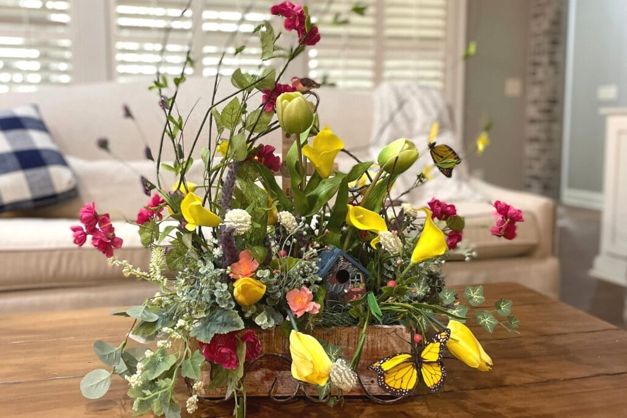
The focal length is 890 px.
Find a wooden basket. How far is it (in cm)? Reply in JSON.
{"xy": [280, 361], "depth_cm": 126.3}
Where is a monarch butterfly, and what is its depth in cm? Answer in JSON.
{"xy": [410, 366], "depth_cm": 122.0}
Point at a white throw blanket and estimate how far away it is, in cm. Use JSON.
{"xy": [416, 128], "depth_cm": 339.8}
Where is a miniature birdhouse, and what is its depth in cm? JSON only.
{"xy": [341, 277], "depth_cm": 125.9}
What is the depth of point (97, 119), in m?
3.154
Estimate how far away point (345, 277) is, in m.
1.259
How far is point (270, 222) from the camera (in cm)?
125.8
